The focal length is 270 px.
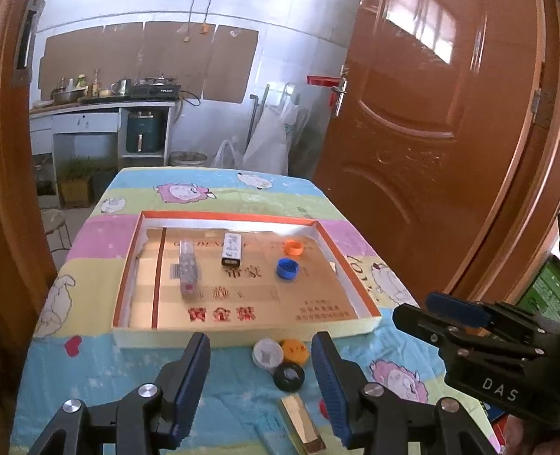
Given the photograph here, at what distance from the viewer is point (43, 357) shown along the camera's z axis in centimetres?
16.0

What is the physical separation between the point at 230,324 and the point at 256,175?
51.7 centimetres

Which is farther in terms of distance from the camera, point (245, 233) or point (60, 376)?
point (245, 233)

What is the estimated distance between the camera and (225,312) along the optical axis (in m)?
0.284

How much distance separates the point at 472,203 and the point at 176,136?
1.980m

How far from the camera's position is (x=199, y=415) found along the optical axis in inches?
6.95

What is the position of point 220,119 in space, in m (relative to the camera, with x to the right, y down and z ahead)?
(-0.452, -0.877, 1.973)

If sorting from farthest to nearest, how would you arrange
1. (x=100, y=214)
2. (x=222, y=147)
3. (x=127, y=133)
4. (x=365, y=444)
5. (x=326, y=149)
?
(x=127, y=133) → (x=222, y=147) → (x=326, y=149) → (x=100, y=214) → (x=365, y=444)

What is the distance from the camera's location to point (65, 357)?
17.2 centimetres

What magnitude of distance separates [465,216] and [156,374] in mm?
693

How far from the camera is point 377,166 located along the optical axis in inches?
33.89

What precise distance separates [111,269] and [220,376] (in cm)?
19.9

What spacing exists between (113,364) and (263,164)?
58.97 inches

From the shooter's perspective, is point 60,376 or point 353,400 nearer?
point 353,400

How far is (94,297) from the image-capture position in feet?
0.808

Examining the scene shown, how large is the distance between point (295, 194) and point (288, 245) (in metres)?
0.269

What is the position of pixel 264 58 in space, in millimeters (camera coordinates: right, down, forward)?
(-98, -1387, 1859)

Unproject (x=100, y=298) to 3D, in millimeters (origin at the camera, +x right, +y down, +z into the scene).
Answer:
(-206, 74, 249)

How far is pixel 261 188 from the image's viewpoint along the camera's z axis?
2.131ft

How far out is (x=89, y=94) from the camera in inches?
58.05

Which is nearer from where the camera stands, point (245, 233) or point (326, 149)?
point (245, 233)

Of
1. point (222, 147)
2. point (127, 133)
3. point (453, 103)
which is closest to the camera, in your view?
point (453, 103)

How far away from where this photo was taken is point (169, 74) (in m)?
1.700
